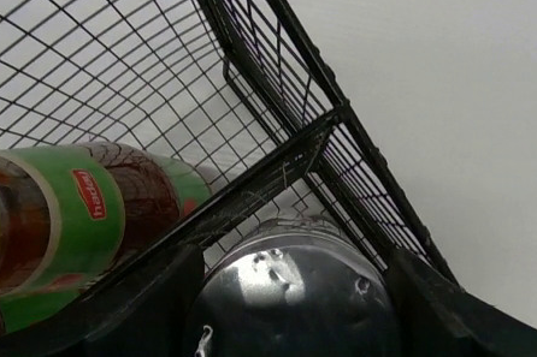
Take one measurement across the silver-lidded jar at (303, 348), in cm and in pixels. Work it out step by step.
True span ~ 5.0 cm
Opposite edges: (183, 348), (402, 348)
Span in the image = 402 - 183 = 219 px
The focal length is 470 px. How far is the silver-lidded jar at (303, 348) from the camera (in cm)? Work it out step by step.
Distance from the camera = focal length * true span / span in the image = 470 * 5.0 / 219 = 10.7 cm
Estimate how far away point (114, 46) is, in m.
0.266
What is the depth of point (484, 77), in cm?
30.8
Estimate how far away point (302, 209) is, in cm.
29.9
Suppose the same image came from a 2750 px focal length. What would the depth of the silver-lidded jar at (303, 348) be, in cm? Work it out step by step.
Distance from the camera = focal length * true span / span in the image = 2750 * 5.0 / 219 = 62.8 cm
